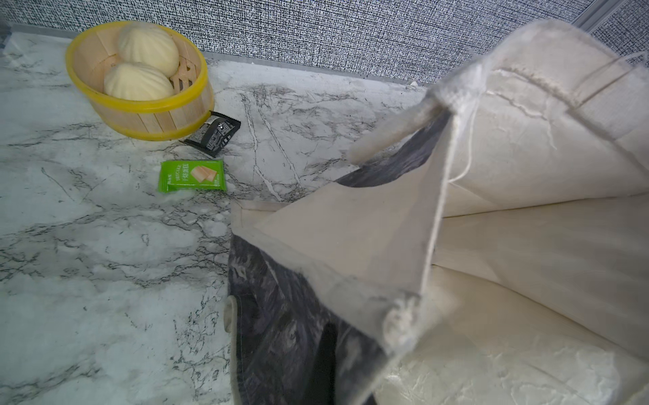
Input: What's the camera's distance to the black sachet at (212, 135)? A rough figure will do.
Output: 345 millimeters
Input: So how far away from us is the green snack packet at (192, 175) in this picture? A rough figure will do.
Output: 319 millimeters
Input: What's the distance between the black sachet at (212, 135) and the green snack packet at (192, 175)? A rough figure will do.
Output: 67 millimeters
